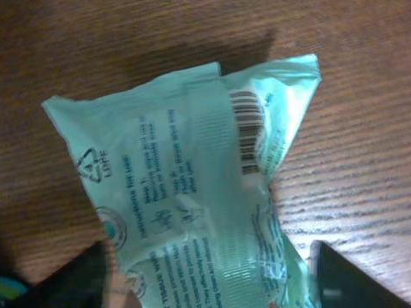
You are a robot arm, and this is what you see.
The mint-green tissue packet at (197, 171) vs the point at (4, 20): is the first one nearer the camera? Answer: Yes.
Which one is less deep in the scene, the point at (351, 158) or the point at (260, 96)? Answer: The point at (260, 96).
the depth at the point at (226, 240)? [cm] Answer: Around 8.2 cm.
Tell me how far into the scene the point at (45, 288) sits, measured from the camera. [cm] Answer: Around 6.4 cm.
